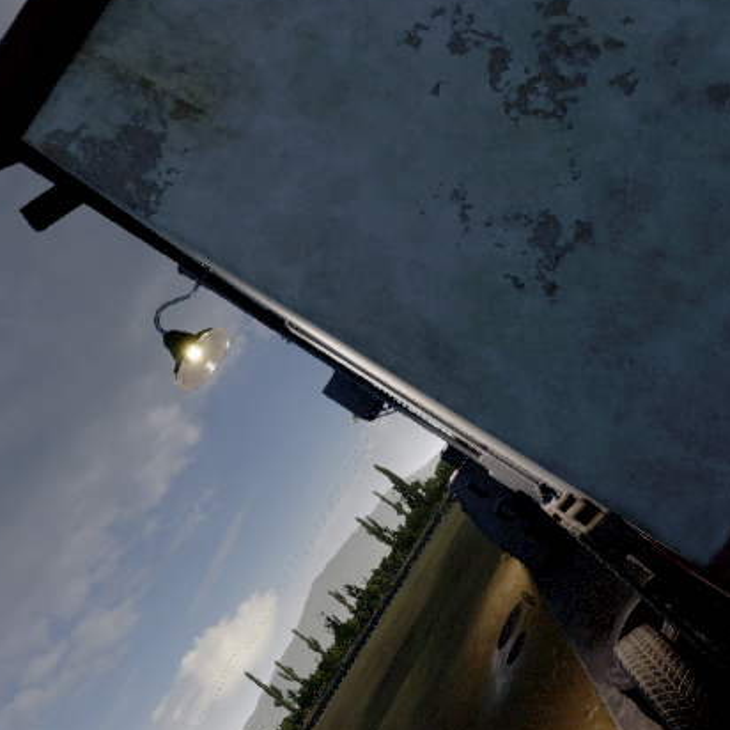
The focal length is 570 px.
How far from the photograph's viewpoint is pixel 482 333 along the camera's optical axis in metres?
2.08

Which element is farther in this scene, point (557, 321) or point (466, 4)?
point (466, 4)

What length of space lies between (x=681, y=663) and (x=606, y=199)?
180 cm

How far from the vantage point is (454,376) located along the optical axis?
2072mm

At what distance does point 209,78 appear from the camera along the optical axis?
2398mm

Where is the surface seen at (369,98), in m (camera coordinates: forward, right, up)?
(2.27, 0.02, 1.05)

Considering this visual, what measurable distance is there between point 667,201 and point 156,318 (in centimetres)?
287

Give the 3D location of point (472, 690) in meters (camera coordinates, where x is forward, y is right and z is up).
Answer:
(7.44, 1.44, -4.37)

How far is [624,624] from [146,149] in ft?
11.3

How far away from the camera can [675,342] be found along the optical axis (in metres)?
1.97

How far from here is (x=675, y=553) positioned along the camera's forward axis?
2.05 meters

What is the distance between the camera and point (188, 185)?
7.70 feet

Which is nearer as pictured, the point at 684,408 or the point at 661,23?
the point at 684,408

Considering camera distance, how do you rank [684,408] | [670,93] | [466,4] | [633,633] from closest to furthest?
1. [684,408]
2. [670,93]
3. [466,4]
4. [633,633]

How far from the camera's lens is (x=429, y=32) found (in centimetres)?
227

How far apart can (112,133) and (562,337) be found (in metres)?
2.02

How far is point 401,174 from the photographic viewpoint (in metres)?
2.21

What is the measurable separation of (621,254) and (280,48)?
1.58 metres

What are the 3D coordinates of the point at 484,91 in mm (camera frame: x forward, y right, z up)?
(2201, 459, 1042)

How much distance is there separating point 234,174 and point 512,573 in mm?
8120

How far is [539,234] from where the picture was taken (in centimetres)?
209

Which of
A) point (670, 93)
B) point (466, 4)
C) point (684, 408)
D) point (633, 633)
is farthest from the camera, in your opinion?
point (633, 633)

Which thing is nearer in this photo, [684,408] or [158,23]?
[684,408]
